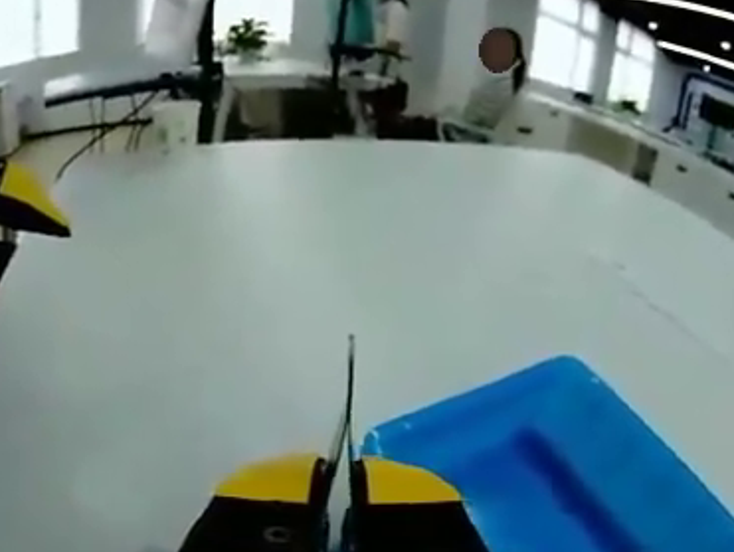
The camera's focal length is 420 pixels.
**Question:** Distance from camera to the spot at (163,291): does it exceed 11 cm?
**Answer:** Yes.

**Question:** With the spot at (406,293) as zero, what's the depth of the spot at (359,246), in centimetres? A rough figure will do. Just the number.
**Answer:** 5

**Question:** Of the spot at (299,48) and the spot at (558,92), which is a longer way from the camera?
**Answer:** spot at (558,92)

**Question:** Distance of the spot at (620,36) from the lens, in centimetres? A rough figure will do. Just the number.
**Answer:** 450

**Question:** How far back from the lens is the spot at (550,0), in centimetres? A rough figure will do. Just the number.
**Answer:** 420

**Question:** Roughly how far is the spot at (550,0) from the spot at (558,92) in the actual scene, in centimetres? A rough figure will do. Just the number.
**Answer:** 126

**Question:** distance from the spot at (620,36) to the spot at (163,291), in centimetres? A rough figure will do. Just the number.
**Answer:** 666

